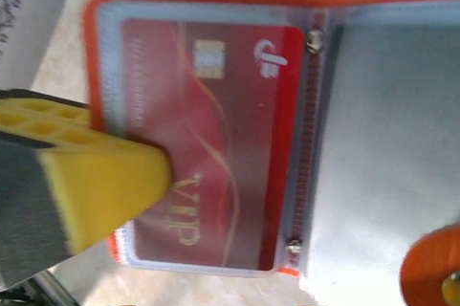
Guess the length of the reddish card. (in m) No need to be exact.
0.08 metres

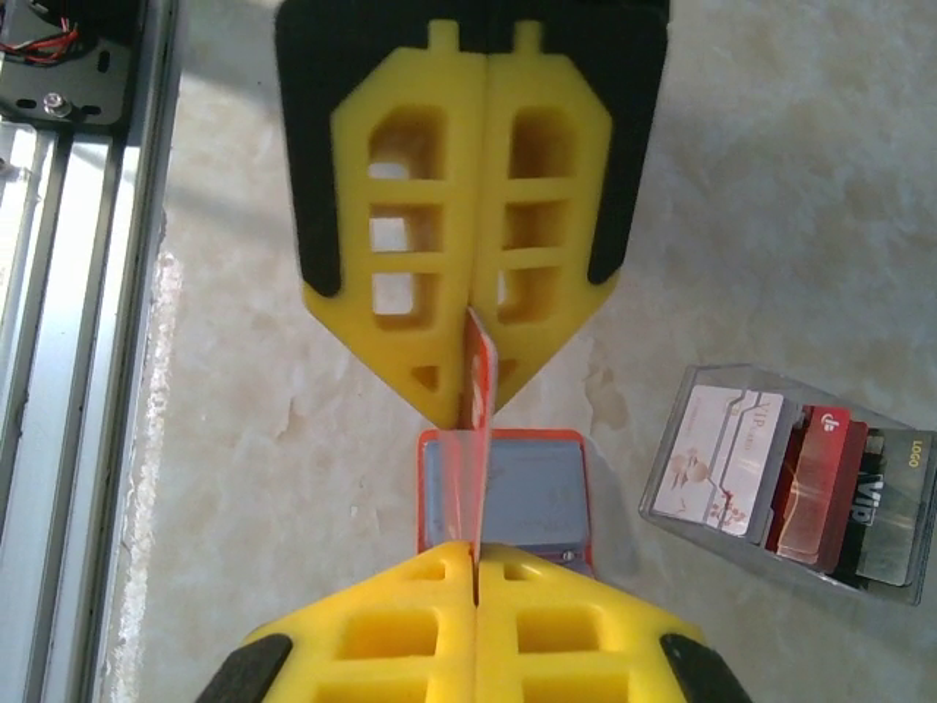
Guess the length of the white VIP card. (in m) No need to be exact.
0.08 metres

